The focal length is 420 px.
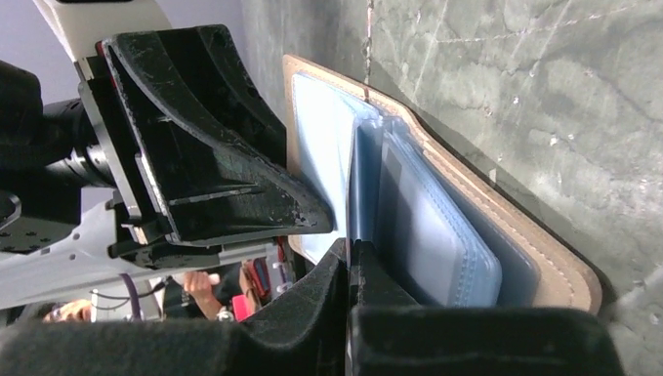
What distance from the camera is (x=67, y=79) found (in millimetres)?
602

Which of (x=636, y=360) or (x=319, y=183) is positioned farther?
(x=319, y=183)

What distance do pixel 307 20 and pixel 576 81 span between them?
0.670 ft

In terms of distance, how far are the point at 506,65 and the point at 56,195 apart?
0.973ft

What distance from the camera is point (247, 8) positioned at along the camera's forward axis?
1.761 ft

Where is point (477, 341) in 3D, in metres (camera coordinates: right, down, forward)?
(0.011, 0.012, 0.031)

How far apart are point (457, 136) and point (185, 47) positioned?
16.5 centimetres

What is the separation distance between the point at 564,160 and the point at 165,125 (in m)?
0.18

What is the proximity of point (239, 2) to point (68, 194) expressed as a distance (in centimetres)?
41.5

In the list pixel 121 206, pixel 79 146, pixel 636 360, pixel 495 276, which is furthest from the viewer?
pixel 121 206

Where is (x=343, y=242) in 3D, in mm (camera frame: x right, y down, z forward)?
(4, 18, 140)

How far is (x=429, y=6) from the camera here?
0.11 meters

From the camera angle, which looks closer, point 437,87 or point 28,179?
point 437,87

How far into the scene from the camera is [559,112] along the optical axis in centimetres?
7.2

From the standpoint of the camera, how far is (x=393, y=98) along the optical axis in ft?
0.47

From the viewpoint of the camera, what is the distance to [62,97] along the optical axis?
2.002ft

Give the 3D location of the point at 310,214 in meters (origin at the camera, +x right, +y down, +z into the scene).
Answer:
(-0.009, 0.012, 0.189)

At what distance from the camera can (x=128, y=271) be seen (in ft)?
1.32

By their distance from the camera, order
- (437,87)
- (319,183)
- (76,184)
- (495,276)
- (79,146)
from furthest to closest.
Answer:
(76,184), (79,146), (319,183), (437,87), (495,276)

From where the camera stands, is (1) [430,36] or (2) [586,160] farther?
(1) [430,36]

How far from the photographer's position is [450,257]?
0.326 ft

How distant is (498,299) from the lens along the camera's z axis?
0.298ft

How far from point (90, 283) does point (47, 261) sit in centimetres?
4.4
